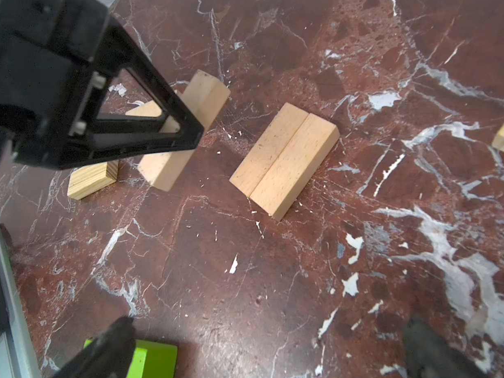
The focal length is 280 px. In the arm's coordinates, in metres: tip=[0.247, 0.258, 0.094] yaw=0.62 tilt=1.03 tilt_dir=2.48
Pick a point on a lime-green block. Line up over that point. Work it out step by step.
Lime-green block: at (151, 368)
Where the gripper would land: (325, 330)
Gap right in the picture ≈ -0.109 m
Gap up in the picture ≈ -0.019 m
Picture right, in the arm's axes = (cos(yaw), sin(yaw)) = (cos(0.62), sin(0.62)) = (0.814, 0.581)
Picture up, in the arm's axes = (-sin(yaw), cos(yaw)) = (-0.581, 0.814)
Move = gap right × picture right + gap up × picture up = -0.109 × (0.814, 0.581) + (-0.019) × (-0.581, 0.814) = (-0.078, -0.079) m
Target = tip + move = (0.247, 0.258) + (-0.078, -0.079) = (0.169, 0.179) m
Distance to move = √((-0.078)² + (-0.079)²) = 0.111 m
Lined up before the move (within 0.02 m)? 0.111 ≥ 0.02, so no
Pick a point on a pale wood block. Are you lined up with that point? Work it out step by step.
Pale wood block: at (280, 132)
Where the gripper would land: (325, 330)
Gap right in the picture ≈ -0.017 m
Gap up in the picture ≈ 0.128 m
Picture right, in the arm's axes = (cos(yaw), sin(yaw)) = (cos(0.62), sin(0.62)) = (0.814, 0.581)
Picture up, in the arm's axes = (-sin(yaw), cos(yaw)) = (-0.581, 0.814)
Move = gap right × picture right + gap up × picture up = -0.017 × (0.814, 0.581) + 0.128 × (-0.581, 0.814) = (-0.088, 0.094) m
Target = tip + move = (0.247, 0.258) + (-0.088, 0.094) = (0.159, 0.352) m
Distance to move = √((-0.088)² + 0.094²) = 0.129 m
Lined up (within 0.02 m)? 0.129 ≥ 0.02, so no
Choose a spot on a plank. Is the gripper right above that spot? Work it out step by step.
Plank: at (206, 94)
Where the gripper would land: (325, 330)
Gap right in the picture ≈ -0.042 m
Gap up in the picture ≈ 0.122 m
Picture right, in the arm's axes = (cos(yaw), sin(yaw)) = (cos(0.62), sin(0.62)) = (0.814, 0.581)
Picture up, in the arm's axes = (-sin(yaw), cos(yaw)) = (-0.581, 0.814)
Move = gap right × picture right + gap up × picture up = -0.042 × (0.814, 0.581) + 0.122 × (-0.581, 0.814) = (-0.105, 0.075) m
Target = tip + move = (0.247, 0.258) + (-0.105, 0.075) = (0.142, 0.333) m
Distance to move = √((-0.105)² + 0.075²) = 0.129 m
Lined up (within 0.02 m)? 0.129 ≥ 0.02, so no
